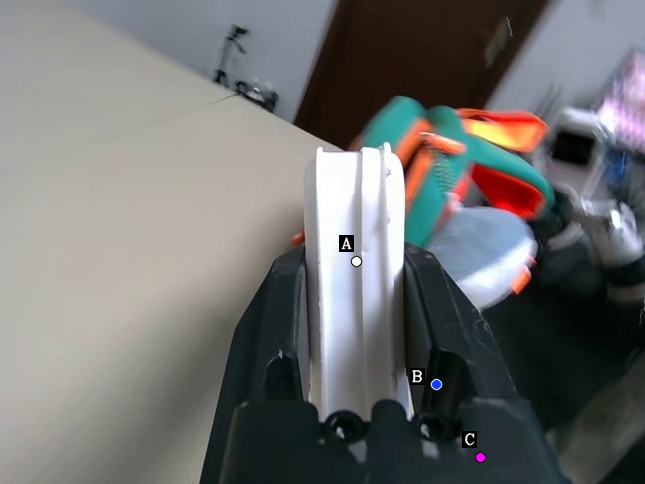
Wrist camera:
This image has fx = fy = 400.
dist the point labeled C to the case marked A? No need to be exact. 6 cm
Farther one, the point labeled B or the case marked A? the case marked A
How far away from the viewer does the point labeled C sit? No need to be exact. 6 cm
